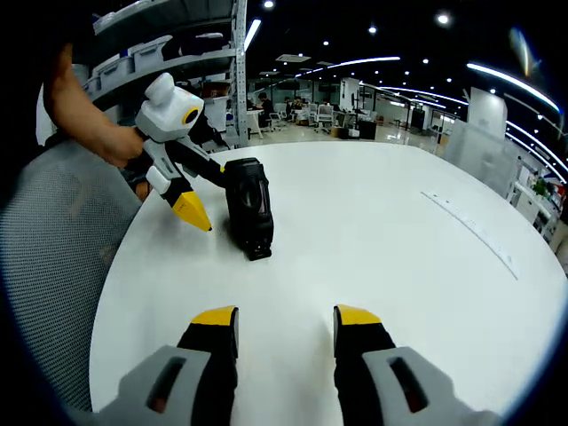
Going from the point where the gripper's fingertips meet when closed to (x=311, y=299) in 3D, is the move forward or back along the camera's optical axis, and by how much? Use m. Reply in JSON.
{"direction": "forward", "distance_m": 0.031}

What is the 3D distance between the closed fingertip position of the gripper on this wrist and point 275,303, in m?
0.035

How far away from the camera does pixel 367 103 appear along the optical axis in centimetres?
486.7

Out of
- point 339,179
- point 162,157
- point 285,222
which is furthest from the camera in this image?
point 339,179

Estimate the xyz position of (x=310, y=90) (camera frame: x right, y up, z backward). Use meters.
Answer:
(0.728, 4.262, -5.117)

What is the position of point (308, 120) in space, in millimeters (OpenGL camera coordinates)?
(595, 2898, -4947)

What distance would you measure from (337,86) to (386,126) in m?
2.084

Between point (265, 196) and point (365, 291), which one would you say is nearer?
point (365, 291)

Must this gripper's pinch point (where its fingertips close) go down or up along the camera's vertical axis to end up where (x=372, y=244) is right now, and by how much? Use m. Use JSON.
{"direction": "up", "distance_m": 0.030}

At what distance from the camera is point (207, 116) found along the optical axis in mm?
1031

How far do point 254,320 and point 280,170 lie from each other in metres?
0.325

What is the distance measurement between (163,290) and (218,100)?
1.253 metres

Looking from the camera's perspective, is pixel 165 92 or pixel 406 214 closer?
pixel 165 92

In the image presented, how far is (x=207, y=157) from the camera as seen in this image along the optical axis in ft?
0.871

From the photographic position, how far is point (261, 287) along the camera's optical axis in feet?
0.548

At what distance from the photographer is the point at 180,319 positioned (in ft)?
0.429

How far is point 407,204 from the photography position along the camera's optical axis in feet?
0.966

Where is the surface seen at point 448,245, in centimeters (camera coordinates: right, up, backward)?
(24.1, -4.0, -20.4)

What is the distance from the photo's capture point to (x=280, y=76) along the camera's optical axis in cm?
491.6

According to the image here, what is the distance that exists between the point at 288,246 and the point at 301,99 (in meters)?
6.360

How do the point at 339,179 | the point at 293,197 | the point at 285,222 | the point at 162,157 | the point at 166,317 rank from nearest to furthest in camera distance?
1. the point at 166,317
2. the point at 162,157
3. the point at 285,222
4. the point at 293,197
5. the point at 339,179

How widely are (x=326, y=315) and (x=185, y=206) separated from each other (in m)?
0.176

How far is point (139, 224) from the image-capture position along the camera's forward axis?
9.56 inches

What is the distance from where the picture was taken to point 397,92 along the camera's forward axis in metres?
4.546

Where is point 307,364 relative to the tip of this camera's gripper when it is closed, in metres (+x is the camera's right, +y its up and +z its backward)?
(0.010, -0.046, 0.017)

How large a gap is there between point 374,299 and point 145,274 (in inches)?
9.79

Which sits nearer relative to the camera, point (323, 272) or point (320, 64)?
point (323, 272)
